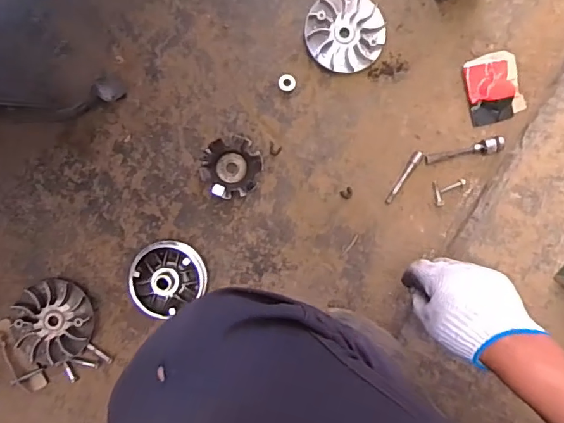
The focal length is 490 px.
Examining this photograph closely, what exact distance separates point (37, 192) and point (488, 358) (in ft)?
1.945

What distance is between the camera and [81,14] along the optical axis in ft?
2.225

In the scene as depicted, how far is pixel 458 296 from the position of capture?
50.6 cm

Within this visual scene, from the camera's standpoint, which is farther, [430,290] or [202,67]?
[202,67]

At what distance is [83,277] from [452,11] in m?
0.637

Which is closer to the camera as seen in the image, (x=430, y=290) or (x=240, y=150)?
(x=430, y=290)

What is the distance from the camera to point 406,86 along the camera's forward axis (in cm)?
70.0

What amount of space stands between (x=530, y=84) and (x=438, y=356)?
0.399 metres

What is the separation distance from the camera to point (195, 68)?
683 mm

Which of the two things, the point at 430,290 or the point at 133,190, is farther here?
the point at 133,190

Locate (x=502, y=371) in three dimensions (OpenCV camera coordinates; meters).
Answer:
(0.202, 0.146, 0.459)

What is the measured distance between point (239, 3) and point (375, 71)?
0.697ft

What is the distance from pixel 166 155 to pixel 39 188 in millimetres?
183

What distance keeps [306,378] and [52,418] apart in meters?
0.512

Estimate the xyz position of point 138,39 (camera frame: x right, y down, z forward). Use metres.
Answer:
(-0.202, -0.241, 0.679)

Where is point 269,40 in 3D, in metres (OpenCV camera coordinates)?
(-0.017, -0.239, 0.684)

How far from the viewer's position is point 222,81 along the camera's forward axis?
0.682 meters

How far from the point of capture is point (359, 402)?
1.034 feet

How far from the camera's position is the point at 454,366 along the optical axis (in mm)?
662

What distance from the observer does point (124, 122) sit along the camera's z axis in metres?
0.672

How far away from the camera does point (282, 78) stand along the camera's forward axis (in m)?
0.676
